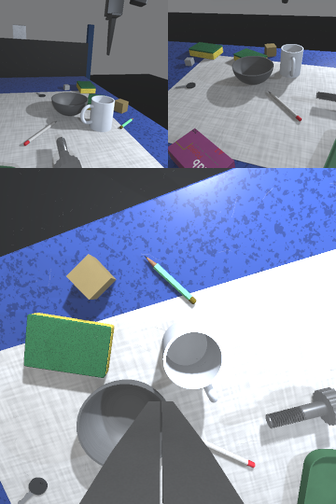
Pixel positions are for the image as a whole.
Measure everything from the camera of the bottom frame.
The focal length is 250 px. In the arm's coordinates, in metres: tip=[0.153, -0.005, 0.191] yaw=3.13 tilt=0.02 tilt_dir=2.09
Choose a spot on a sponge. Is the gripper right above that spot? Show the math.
Sponge: pixel (68, 344)
Spot straight below the gripper: (159, 339)
Offset right in the image ≈ -0.115 m
Offset up in the image ≈ -0.001 m
Image right, in the arm's axes = (cos(yaw), sin(yaw)) = (cos(3.13), sin(3.13)) = (-1.000, 0.012)
Image up, in the arm's axes = (-sin(yaw), cos(yaw)) = (-0.012, -1.000)
Move = offset right * image right + offset up * image up = -0.115 * (-1.000, 0.012) + (-0.001) * (-0.012, -1.000) = (0.115, 0.000) m
New position = tip + move = (0.153, -0.005) + (0.115, 0.000) = (0.268, -0.005) m
Length of the move = sqrt(0.115^2 + 0.000^2) = 0.115 m
Lined up (within 0.02 m)? 0.115 >= 0.02, so no
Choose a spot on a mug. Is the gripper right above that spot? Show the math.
Mug: pixel (192, 356)
Spot straight below the gripper: (159, 339)
Offset right in the image ≈ 0.047 m
Offset up in the image ≈ -0.023 m
Image right, in the arm's axes = (cos(yaw), sin(yaw)) = (cos(3.13), sin(3.13)) = (-1.000, 0.012)
Image up, in the arm's axes = (-sin(yaw), cos(yaw)) = (-0.012, -1.000)
Move = offset right * image right + offset up * image up = 0.047 * (-1.000, 0.012) + (-0.023) * (-0.012, -1.000) = (-0.047, 0.024) m
New position = tip + move = (0.153, -0.005) + (-0.047, 0.024) = (0.106, 0.019) m
Length of the move = sqrt((-0.047)^2 + 0.024^2) = 0.053 m
Lined up (within 0.02 m)? 0.053 >= 0.02, so no
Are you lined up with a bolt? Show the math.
Bolt: pixel (322, 407)
Spot straight below the gripper: (159, 339)
Offset right in the image ≈ 0.218 m
Offset up in the image ≈ -0.086 m
Image right, in the arm's axes = (cos(yaw), sin(yaw)) = (cos(3.13), sin(3.13)) = (-1.000, 0.012)
Image up, in the arm's axes = (-sin(yaw), cos(yaw)) = (-0.012, -1.000)
Move = offset right * image right + offset up * image up = 0.218 * (-1.000, 0.012) + (-0.086) * (-0.012, -1.000) = (-0.217, 0.089) m
New position = tip + move = (0.153, -0.005) + (-0.217, 0.089) = (-0.064, 0.084) m
Length of the move = sqrt((-0.217)^2 + 0.089^2) = 0.235 m
Lined up (within 0.02 m)? 0.235 >= 0.02, so no
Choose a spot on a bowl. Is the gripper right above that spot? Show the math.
Bowl: pixel (112, 415)
Spot straight below the gripper: (159, 339)
Offset right in the image ≈ -0.067 m
Offset up in the image ≈ -0.110 m
Image right, in the arm's axes = (cos(yaw), sin(yaw)) = (cos(3.13), sin(3.13)) = (-1.000, 0.012)
Image up, in the arm's axes = (-sin(yaw), cos(yaw)) = (-0.012, -1.000)
Move = offset right * image right + offset up * image up = -0.067 * (-1.000, 0.012) + (-0.110) * (-0.012, -1.000) = (0.068, 0.109) m
New position = tip + move = (0.153, -0.005) + (0.068, 0.109) = (0.221, 0.104) m
Length of the move = sqrt(0.068^2 + 0.109^2) = 0.128 m
Lined up (within 0.02 m)? 0.128 >= 0.02, so no
